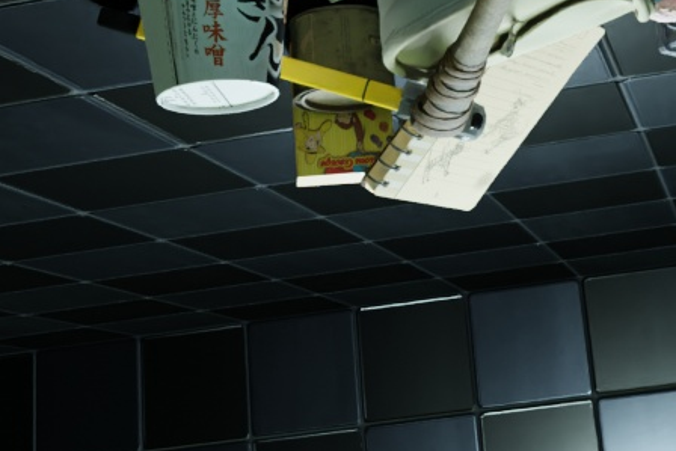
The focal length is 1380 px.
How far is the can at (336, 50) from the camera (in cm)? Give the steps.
Edges: (287, 52), (381, 52)
Real size across the view ≈ 8.2 cm
Apparent size = 381 - 287 = 94 px
Distance from the camera = focal length · real size / apparent size = 1380 · 8.2 / 94 = 120.4 cm
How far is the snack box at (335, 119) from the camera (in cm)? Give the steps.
Edges: (346, 57), (346, 185)
Real size across the view ≈ 11.8 cm
Apparent size = 185 - 57 = 128 px
Distance from the camera = focal length · real size / apparent size = 1380 · 11.8 / 128 = 127.2 cm
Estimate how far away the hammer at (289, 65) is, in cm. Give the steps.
Edges: (100, 8), (485, 126)
Real size across the view ≈ 32.0 cm
Apparent size = √((485 - 100)² + (126 - 8)²) = 403 px
Distance from the camera = focal length · real size / apparent size = 1380 · 32.0 / 403 = 109.6 cm
